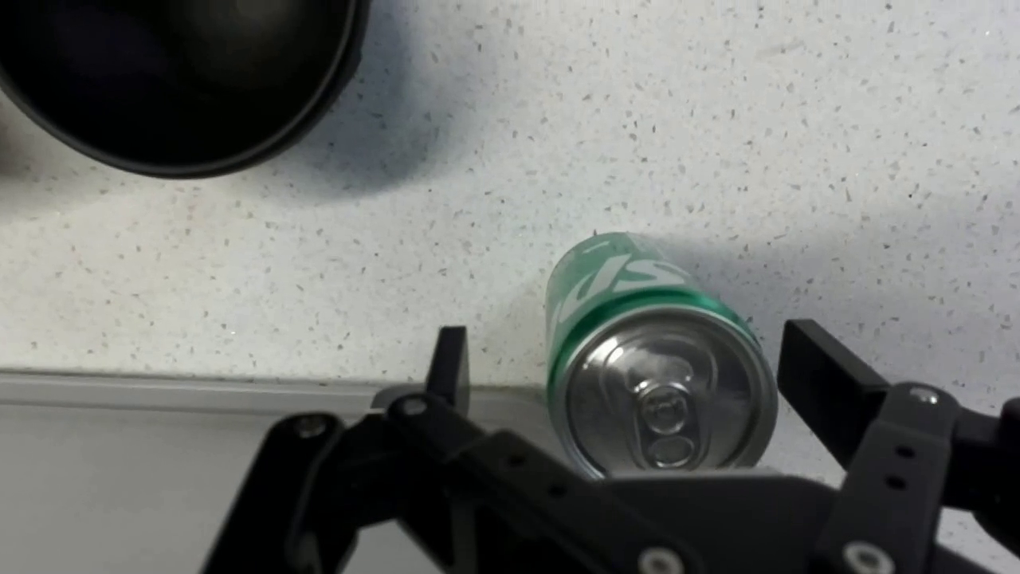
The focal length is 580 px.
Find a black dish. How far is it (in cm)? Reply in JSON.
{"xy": [178, 86], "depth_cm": 20.0}
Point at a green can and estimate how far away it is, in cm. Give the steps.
Pixel: (664, 399)
Opposite edges: (548, 359), (758, 343)
Size in the image = sqrt((758 - 548)^2 + (359 - 343)^2) = 211 px
Physical size: about 5.0 cm
Depth = focal length * physical size / size in the image = 580 * 5.0 / 211 = 13.7 cm
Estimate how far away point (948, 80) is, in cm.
21.6
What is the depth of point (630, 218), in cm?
23.3
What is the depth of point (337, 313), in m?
0.247
